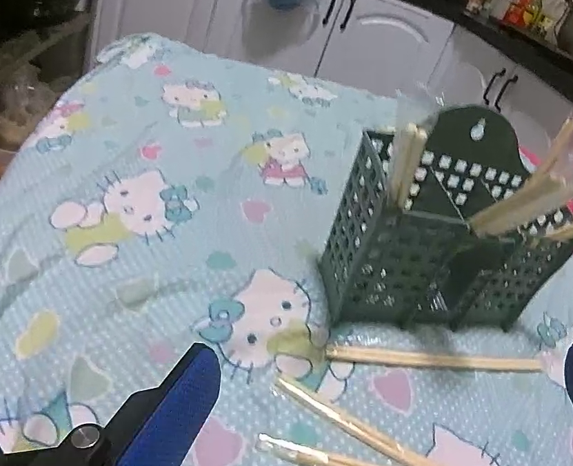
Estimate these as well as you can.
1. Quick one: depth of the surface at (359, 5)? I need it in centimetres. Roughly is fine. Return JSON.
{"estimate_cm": 127}
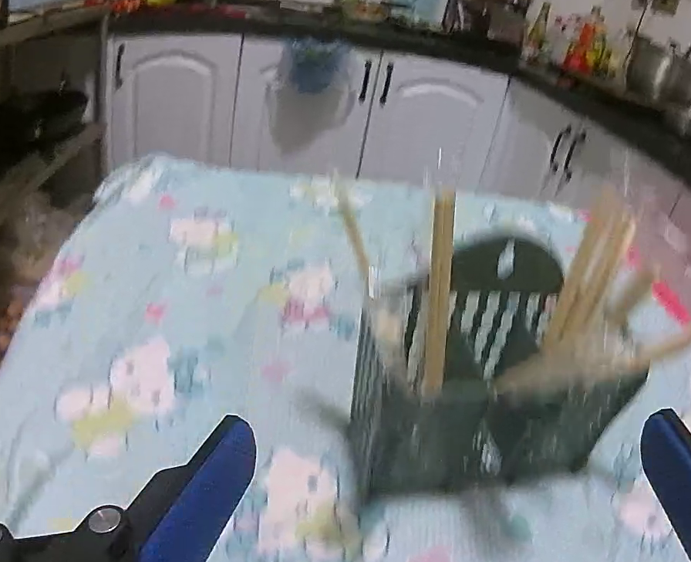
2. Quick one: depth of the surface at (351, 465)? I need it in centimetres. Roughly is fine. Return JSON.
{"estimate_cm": 31}
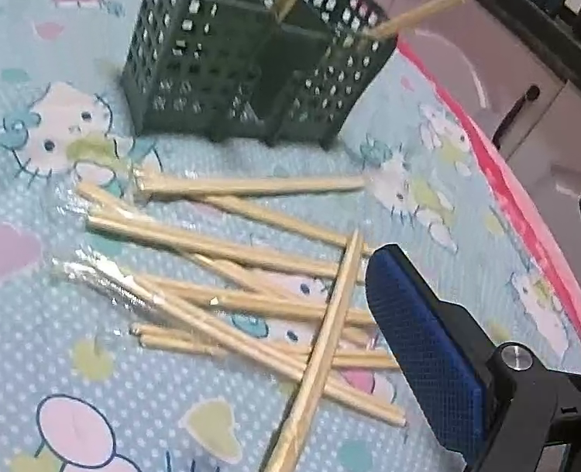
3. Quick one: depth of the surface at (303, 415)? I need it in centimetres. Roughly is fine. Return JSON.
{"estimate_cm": 22}
